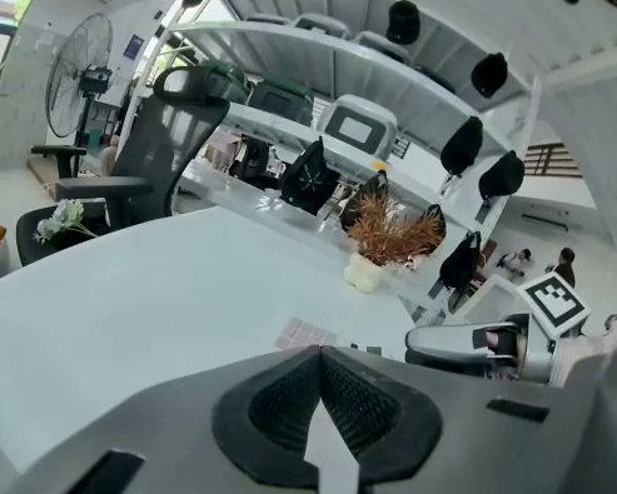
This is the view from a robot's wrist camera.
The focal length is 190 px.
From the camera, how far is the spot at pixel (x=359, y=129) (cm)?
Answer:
Roughly 69 centimeters from the viewpoint.
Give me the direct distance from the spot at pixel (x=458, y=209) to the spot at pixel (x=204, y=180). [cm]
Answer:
Close to 117 centimeters.
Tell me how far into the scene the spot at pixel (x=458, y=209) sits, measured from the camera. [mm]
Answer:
650 millimeters or so.
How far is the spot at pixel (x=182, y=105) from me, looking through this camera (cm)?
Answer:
I'd say 58 centimeters.
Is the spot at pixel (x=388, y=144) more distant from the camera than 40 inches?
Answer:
Nope.
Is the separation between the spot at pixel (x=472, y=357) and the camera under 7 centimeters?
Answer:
Nope.
